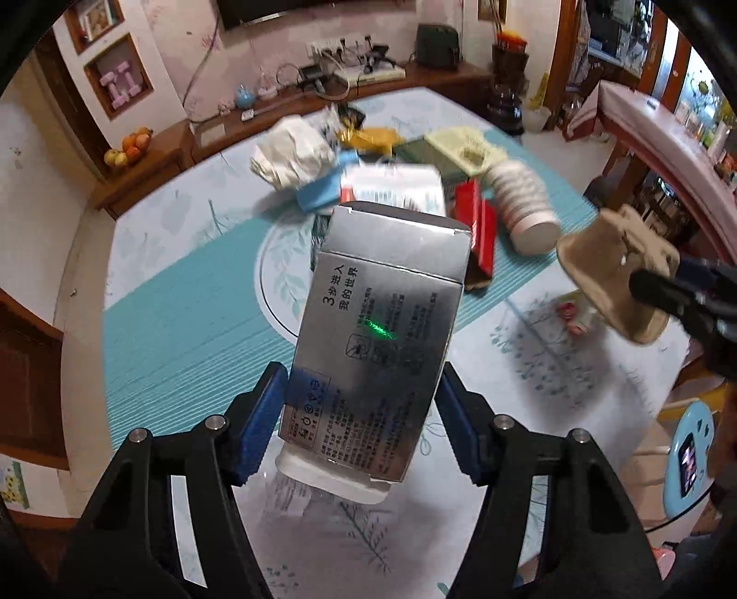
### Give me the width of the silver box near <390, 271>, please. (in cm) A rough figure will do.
5 cm

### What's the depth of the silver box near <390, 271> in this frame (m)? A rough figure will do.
0.10 m

